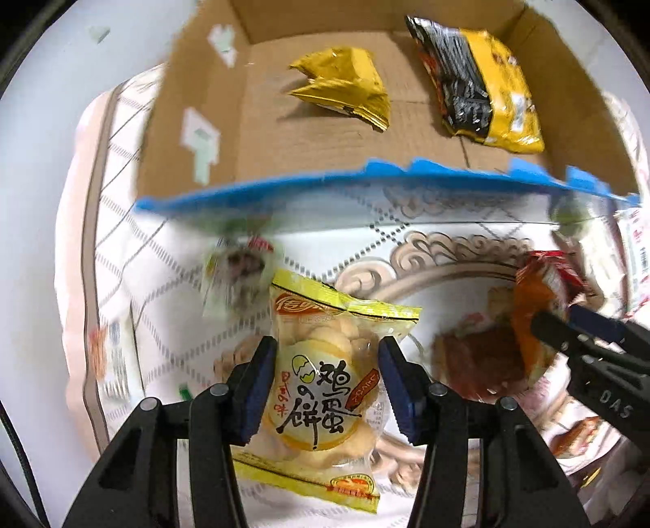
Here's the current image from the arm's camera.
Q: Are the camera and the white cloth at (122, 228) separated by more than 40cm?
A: no
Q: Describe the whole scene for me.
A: A gripper is reaching over a patterned cloth with assorted packaged snacks scattered on it. An open cardboard box with two packets inside sits at the top, and a yellow packet lies between the black gripper jaws.
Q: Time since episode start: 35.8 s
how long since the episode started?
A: 35.8 s
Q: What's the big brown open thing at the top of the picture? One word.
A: Box
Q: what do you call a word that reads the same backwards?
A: A palindrome
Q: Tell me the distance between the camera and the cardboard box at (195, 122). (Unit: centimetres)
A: 13.2
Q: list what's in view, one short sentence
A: There's an open cardboard box, several snack packets, a patterned cloth and black gripper jaws.
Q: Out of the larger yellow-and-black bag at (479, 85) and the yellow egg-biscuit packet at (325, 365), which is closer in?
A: yellow egg-biscuit packet
